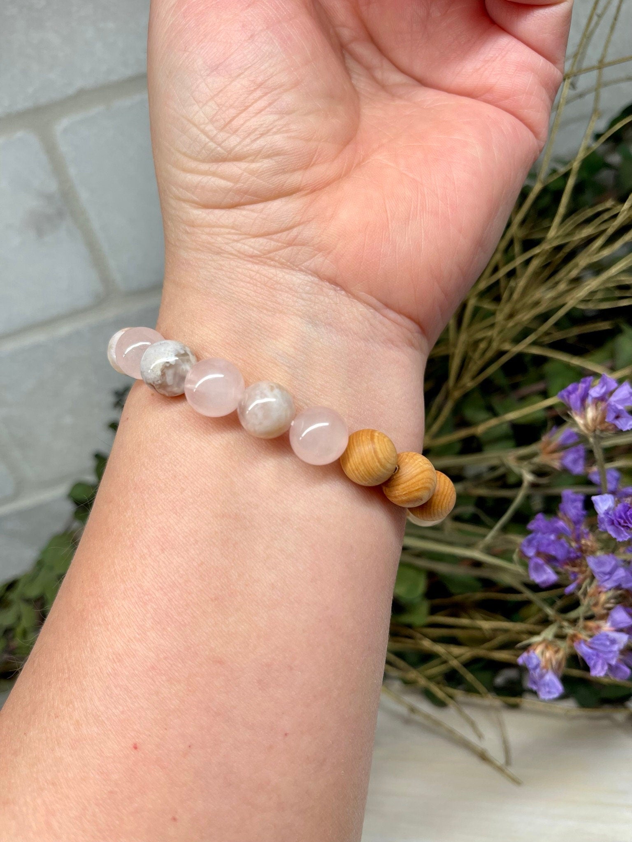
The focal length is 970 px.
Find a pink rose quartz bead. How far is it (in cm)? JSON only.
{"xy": [214, 387], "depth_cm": 19.6}
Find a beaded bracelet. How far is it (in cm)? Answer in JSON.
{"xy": [279, 418], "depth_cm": 19.6}
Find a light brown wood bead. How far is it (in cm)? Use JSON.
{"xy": [369, 457], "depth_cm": 19.4}
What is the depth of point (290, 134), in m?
0.217
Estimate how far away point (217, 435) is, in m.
0.203
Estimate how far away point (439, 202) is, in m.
0.223
